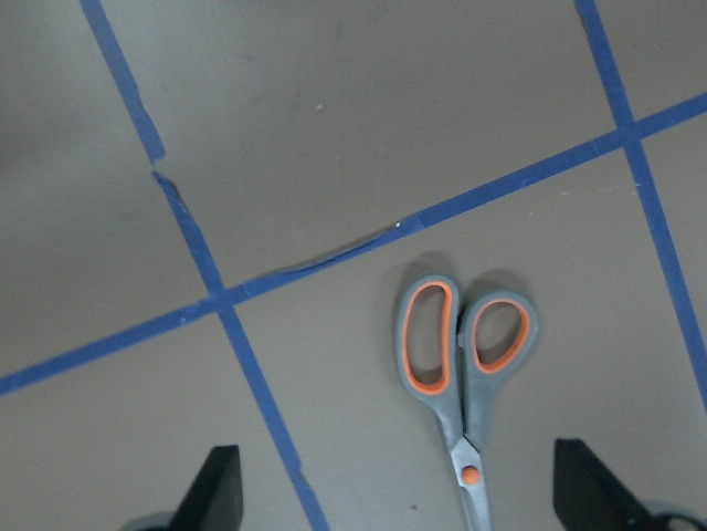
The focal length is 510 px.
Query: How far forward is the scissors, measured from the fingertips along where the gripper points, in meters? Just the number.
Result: 0.127
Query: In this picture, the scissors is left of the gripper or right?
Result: right
